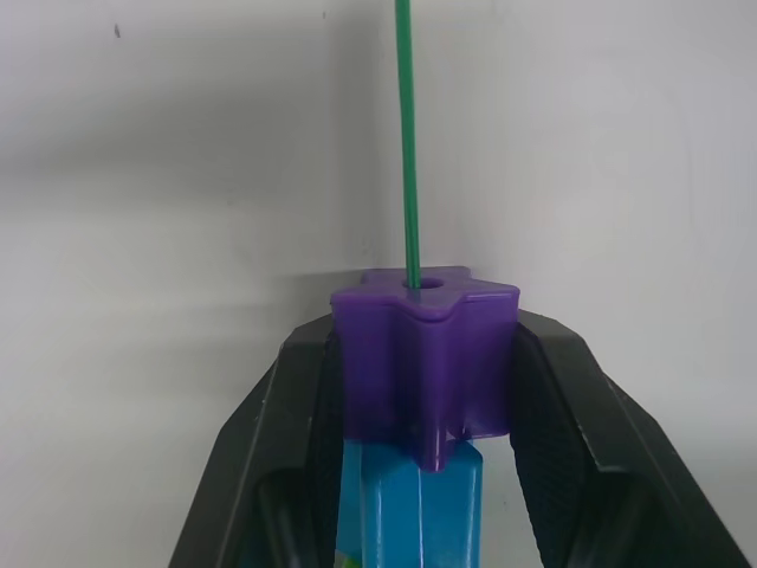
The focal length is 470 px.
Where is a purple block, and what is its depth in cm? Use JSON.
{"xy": [424, 352], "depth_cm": 7.6}
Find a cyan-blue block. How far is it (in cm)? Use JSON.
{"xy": [406, 515], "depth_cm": 8.8}
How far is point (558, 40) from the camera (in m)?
0.093
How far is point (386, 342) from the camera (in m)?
0.083
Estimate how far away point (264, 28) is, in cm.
9.3
